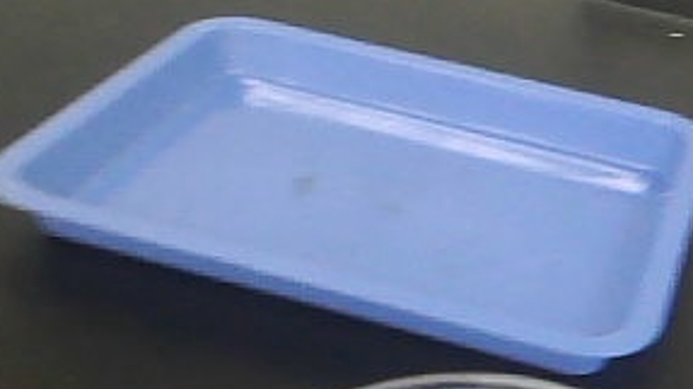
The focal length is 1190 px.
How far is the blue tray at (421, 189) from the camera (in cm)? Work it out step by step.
True size ≈ 32.7 cm
Endpoints: (80, 96), (681, 260)
Size in pixels = √((681 − 80)² + (260 − 96)²) = 623 px
Depth = focal length × true size / size in pixels = 1190 × 32.7 / 623 = 62.5 cm
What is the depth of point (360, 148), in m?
0.68
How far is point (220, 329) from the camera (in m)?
0.52
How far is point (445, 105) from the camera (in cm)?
71.2
